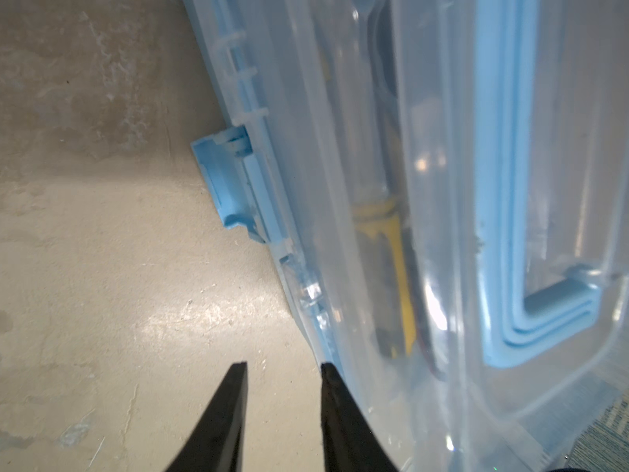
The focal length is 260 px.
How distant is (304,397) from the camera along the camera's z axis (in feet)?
0.765

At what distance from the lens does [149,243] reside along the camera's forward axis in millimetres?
141

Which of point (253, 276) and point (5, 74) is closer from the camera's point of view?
point (5, 74)

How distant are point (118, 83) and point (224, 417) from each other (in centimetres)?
14.2

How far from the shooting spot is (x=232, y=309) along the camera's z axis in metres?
0.178

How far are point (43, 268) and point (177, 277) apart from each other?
65 millimetres

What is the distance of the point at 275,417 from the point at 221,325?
0.337 ft

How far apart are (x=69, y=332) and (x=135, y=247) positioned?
0.058 metres

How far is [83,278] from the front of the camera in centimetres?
13.1

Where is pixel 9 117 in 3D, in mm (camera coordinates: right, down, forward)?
(-136, -49, 100)

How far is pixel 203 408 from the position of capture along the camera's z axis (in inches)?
7.43

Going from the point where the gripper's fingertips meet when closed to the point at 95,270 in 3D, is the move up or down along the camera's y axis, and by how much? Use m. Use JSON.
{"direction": "up", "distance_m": 0.030}

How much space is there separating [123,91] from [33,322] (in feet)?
0.407

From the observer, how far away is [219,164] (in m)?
0.143

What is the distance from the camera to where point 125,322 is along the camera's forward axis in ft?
0.483

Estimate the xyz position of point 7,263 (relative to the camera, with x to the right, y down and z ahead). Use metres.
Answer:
(-0.152, 0.013, 0.113)

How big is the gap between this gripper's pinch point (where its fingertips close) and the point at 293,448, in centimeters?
20.1

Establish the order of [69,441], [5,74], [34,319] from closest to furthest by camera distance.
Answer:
1. [5,74]
2. [34,319]
3. [69,441]

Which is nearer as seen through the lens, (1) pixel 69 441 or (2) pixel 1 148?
(2) pixel 1 148

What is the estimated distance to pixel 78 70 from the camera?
0.351 ft

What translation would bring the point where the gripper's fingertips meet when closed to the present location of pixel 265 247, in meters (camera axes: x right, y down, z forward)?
(-0.022, -0.041, 0.082)

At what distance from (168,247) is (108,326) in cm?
5.6

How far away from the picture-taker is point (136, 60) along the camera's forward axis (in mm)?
116

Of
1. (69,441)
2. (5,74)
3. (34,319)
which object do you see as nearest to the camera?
(5,74)

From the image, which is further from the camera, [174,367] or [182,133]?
[174,367]

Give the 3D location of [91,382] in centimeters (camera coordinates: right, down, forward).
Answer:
(-13.6, 8.3, 14.7)
